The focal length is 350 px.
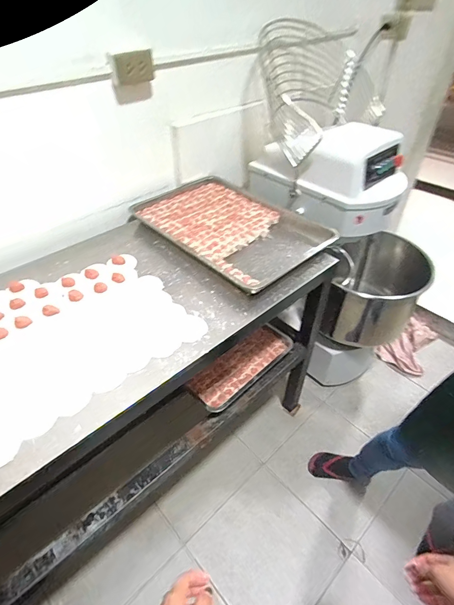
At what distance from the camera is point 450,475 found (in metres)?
0.866

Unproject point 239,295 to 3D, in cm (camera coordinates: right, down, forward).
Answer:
(3.2, -1.8, 90.1)

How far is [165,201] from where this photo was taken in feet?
3.948

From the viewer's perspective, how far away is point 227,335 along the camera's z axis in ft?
2.591

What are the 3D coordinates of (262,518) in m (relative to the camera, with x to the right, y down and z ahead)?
(0.124, 0.749, 1.206)

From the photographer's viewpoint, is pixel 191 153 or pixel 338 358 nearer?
pixel 191 153

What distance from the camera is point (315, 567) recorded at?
1.117 meters

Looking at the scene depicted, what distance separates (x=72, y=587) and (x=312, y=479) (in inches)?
33.62

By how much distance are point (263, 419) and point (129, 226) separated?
0.957 m

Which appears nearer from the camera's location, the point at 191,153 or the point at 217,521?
the point at 217,521

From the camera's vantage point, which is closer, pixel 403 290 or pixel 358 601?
pixel 358 601

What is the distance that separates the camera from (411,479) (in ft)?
4.125

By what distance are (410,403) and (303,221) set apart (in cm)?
99.4

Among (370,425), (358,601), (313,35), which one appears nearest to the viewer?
(358,601)

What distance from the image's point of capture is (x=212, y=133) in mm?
1303

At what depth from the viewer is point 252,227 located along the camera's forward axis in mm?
1082

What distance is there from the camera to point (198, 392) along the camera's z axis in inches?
41.22

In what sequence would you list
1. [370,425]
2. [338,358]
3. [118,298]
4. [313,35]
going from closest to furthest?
[118,298] → [313,35] → [370,425] → [338,358]

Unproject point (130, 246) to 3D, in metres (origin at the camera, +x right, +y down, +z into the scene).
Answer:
(-0.289, -0.168, 1.040)

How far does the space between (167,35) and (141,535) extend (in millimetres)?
2504

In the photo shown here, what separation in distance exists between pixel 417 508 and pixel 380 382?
0.524 metres

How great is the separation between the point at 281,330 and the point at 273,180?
1.795 ft

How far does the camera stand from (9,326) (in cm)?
80.8
